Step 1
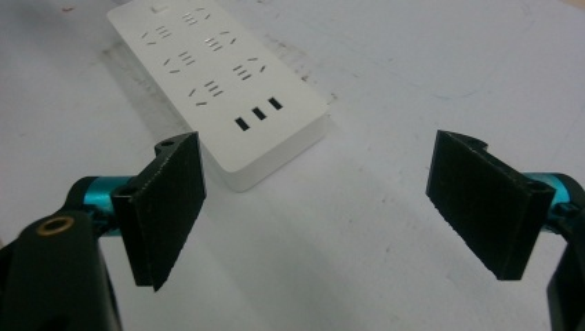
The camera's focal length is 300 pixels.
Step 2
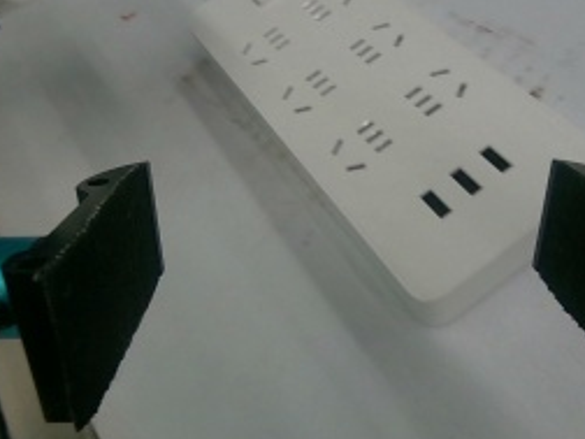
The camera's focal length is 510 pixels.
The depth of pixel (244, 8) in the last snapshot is 272 mm.
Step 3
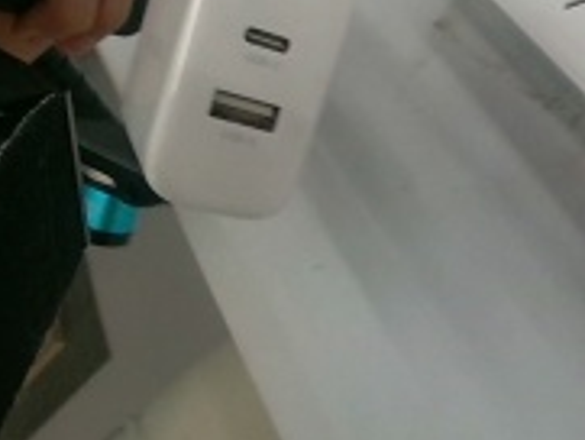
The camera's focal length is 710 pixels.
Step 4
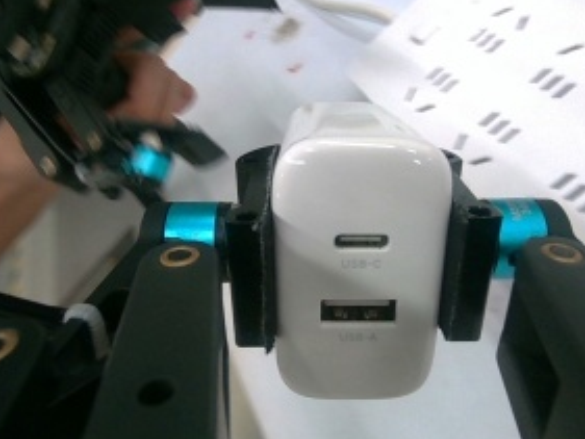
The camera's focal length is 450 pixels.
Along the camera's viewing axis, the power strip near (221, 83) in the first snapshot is 222 mm out.
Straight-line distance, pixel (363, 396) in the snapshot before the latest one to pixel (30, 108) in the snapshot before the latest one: 166 mm.
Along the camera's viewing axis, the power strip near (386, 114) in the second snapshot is 210 mm out.
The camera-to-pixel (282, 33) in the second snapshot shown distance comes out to 254 mm.
